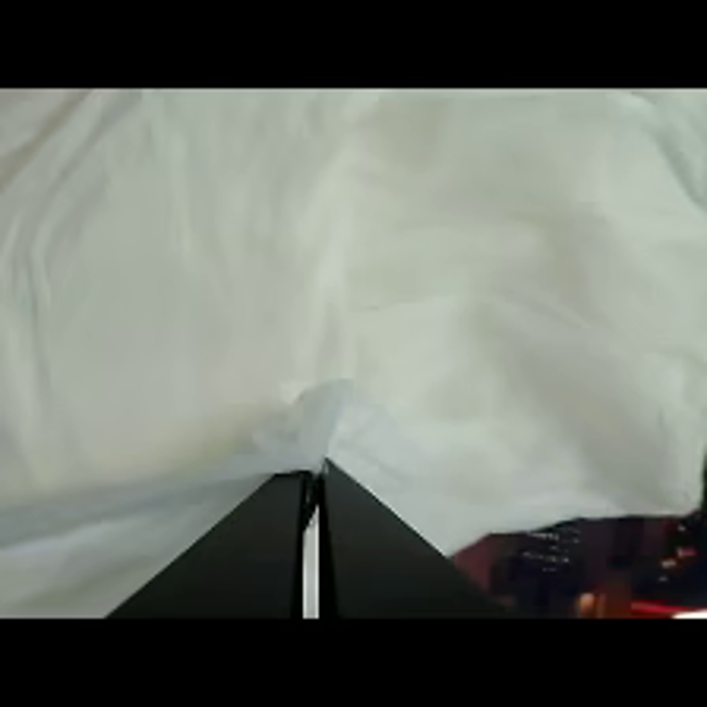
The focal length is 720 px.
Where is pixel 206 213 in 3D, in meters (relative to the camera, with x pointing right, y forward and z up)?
(-0.029, 0.212, 0.053)

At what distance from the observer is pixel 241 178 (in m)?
0.21

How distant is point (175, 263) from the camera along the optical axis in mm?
216

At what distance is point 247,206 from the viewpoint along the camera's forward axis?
21.5cm

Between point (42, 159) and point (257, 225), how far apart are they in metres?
0.06

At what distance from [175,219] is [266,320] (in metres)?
0.04

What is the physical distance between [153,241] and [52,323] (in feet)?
0.12

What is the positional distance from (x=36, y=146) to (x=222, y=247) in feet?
0.19

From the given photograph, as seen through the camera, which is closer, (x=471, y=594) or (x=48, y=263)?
(x=471, y=594)

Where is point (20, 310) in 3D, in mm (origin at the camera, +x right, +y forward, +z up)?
(-82, 208, 23)

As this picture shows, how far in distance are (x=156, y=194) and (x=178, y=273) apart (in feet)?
0.08

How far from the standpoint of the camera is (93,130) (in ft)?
0.65

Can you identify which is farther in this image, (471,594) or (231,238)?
(231,238)

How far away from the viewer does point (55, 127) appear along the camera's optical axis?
0.20 meters

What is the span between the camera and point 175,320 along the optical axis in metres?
0.22

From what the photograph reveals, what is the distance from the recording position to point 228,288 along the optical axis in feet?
0.73

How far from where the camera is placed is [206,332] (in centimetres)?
22.6

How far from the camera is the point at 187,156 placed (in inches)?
8.08

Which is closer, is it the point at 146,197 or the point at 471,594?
the point at 471,594

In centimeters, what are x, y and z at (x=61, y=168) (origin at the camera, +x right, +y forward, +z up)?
(-6.7, 19.9, 6.1)

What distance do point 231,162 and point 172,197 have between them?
20 millimetres
